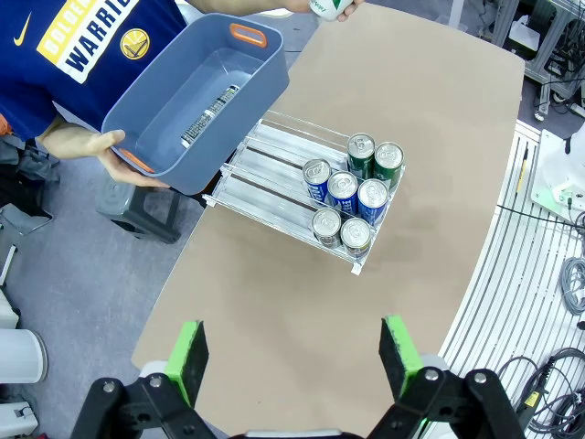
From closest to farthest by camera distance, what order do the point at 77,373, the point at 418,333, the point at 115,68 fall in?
1. the point at 115,68
2. the point at 418,333
3. the point at 77,373

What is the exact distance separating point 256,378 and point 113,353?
144.0 cm

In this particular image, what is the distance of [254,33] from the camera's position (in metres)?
0.47

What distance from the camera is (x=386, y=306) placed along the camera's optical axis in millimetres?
621

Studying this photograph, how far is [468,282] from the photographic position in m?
0.60

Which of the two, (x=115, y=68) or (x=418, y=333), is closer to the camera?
(x=115, y=68)

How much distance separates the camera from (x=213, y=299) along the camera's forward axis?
690 mm

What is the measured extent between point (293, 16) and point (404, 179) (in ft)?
6.42

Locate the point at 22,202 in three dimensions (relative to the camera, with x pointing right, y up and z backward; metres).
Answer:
(-1.759, 0.129, -1.623)

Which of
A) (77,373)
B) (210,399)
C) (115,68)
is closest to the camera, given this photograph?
(115,68)

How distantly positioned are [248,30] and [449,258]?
57.0cm

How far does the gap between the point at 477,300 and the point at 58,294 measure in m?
2.31

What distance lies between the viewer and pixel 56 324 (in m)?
1.73

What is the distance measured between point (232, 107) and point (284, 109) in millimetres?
375

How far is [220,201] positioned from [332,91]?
382 millimetres

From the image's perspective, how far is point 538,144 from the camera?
76.1 centimetres

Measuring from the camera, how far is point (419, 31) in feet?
2.53

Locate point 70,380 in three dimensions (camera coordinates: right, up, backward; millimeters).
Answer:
(-1432, -1015, -1605)

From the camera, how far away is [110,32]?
0.46 metres

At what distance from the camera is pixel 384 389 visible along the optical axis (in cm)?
57.8

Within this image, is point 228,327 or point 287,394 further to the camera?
point 228,327

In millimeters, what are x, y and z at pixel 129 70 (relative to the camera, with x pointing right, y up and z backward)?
(-317, 294, -537)

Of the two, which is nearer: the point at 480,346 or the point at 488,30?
the point at 480,346
